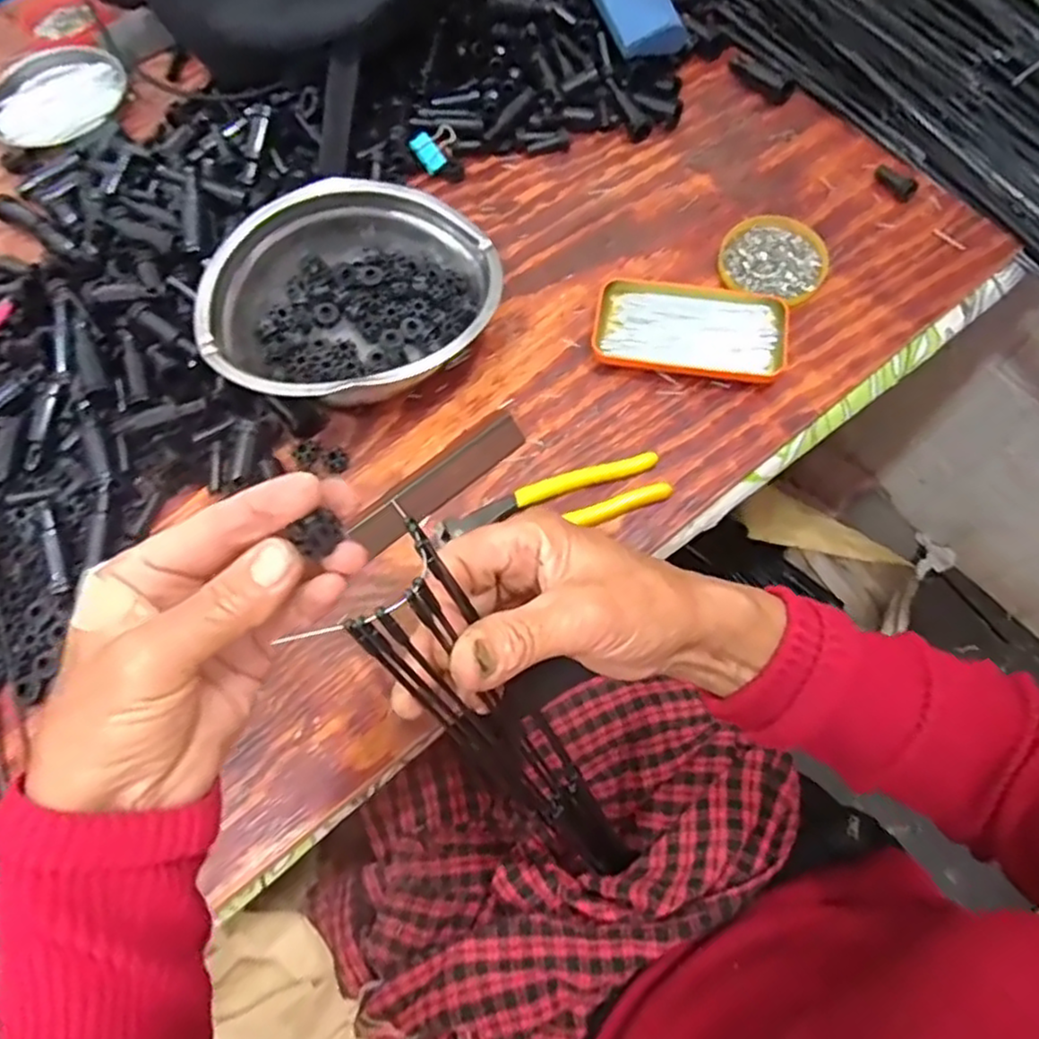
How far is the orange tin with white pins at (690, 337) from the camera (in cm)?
53.8
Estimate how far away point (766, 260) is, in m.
0.56
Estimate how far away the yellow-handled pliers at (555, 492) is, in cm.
49.2
